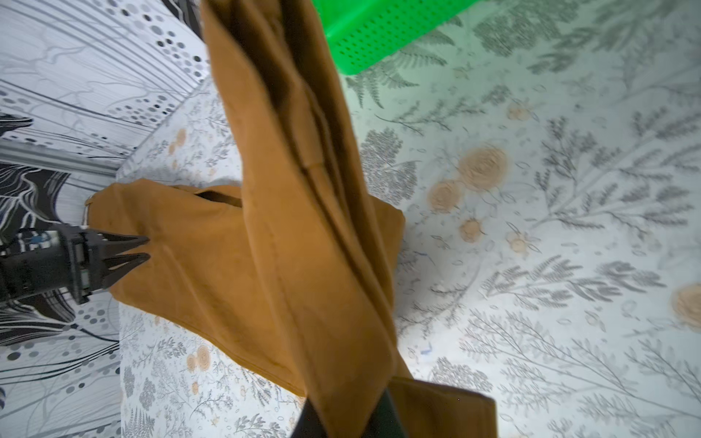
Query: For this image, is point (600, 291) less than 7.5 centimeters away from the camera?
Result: Nope
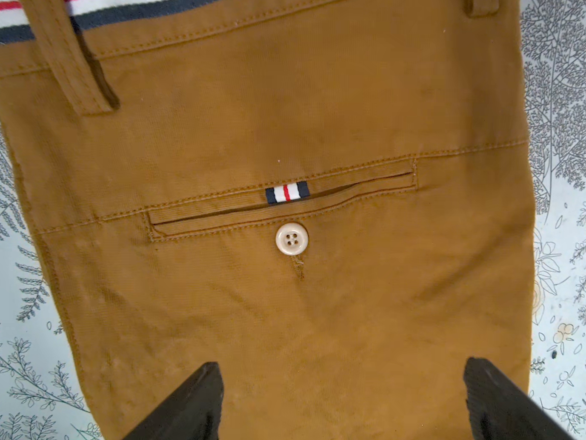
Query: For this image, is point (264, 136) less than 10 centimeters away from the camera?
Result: Nope
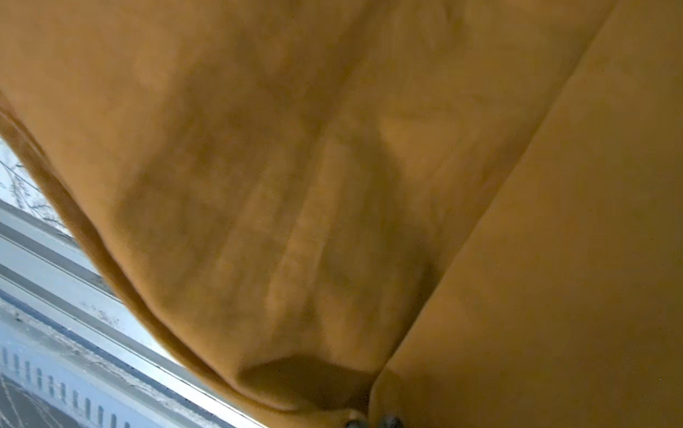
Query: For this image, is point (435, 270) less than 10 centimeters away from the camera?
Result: Nope
